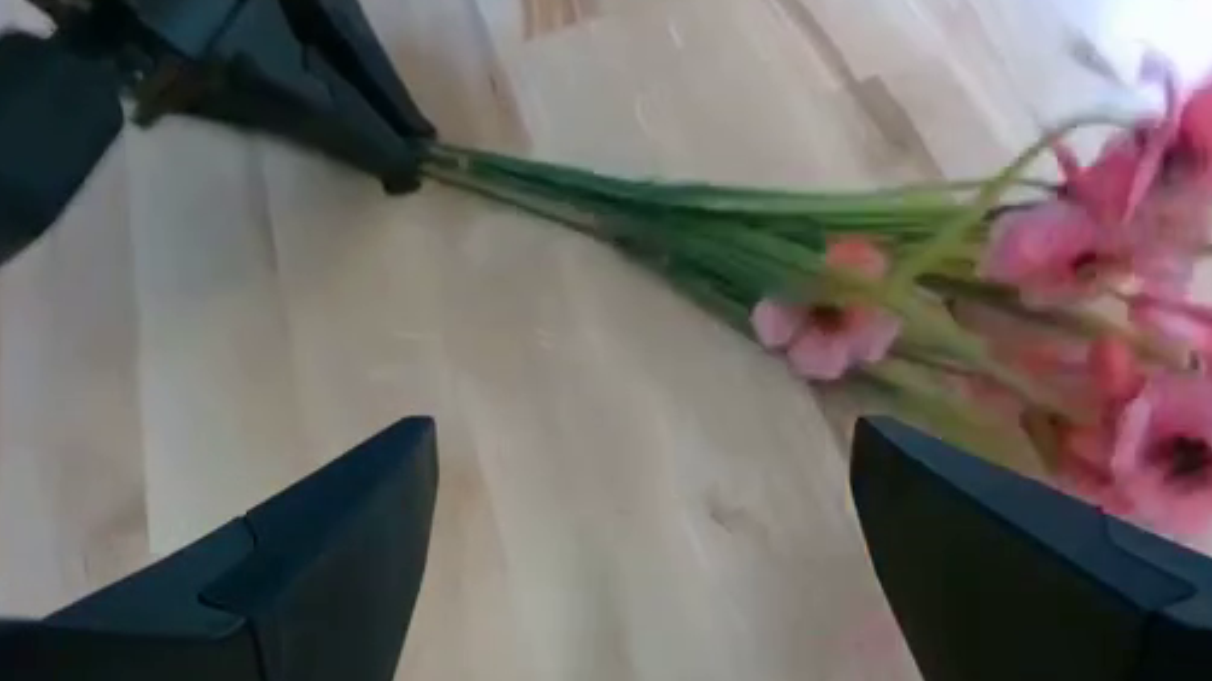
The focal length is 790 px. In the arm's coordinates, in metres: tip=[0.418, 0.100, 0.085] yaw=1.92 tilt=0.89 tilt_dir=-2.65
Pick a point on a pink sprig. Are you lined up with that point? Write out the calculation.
Pink sprig: pixel (957, 293)
Where the gripper would land if it went straight down: (696, 582)
Gap right in the image ≈ 0.069 m
Gap up in the image ≈ 0.064 m
Image right, in the arm's axes = (cos(yaw), sin(yaw)) = (cos(1.92), sin(1.92)) = (-0.342, 0.940)
Image up, in the arm's axes = (-sin(yaw), cos(yaw)) = (-0.940, -0.342)
Move = gap right × image right + gap up × image up = 0.069 × (-0.342, 0.940) + 0.064 × (-0.940, -0.342) = (-0.084, 0.043) m
New position = tip + move = (0.418, 0.100) + (-0.084, 0.043) = (0.334, 0.143) m
Distance to move = √((-0.084)² + 0.043²) = 0.094 m
Lined up (within 0.02 m)? 0.094 ≥ 0.02, so no
